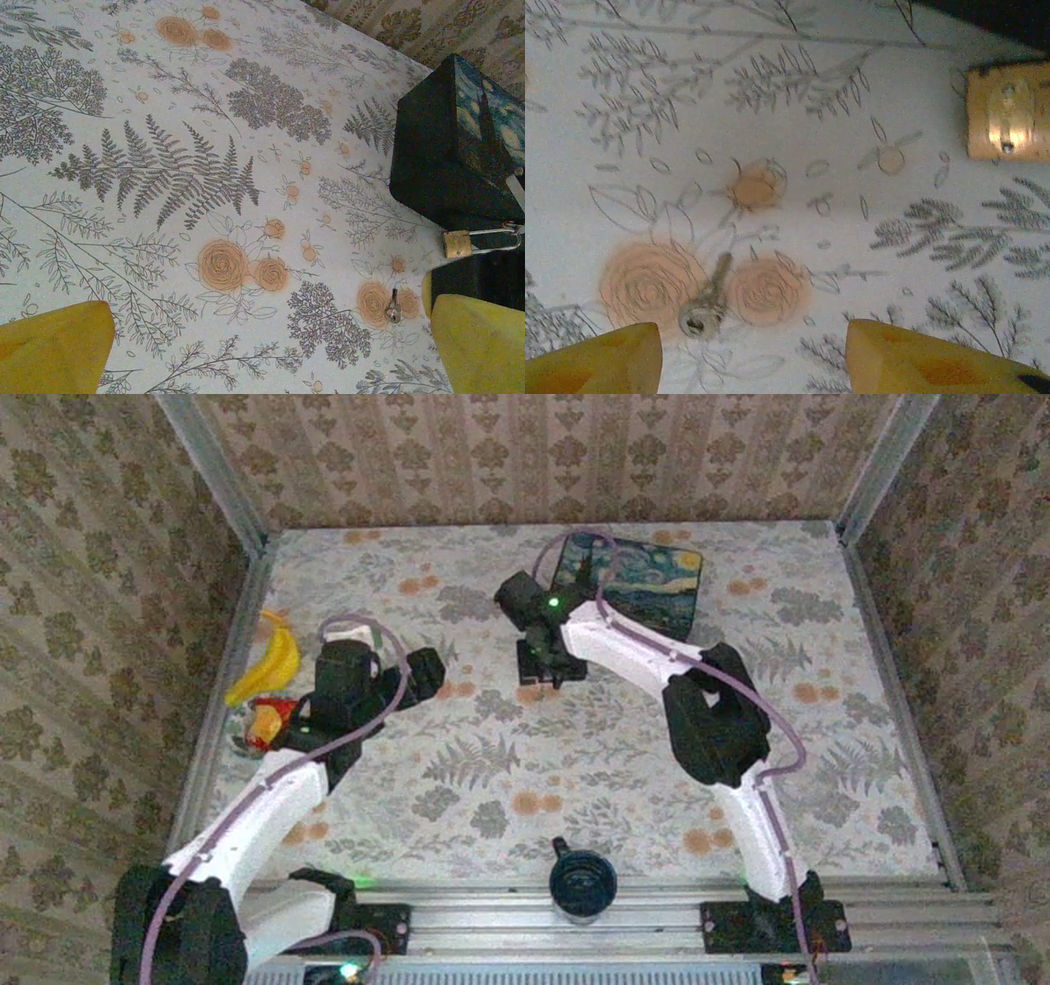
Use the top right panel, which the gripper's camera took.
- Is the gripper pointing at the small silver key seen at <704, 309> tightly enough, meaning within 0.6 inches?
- No
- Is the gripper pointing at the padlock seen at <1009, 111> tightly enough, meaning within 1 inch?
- No
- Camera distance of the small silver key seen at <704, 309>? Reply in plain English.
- Along the camera's viewing axis, the small silver key seen at <704, 309> is 5.5 inches out.
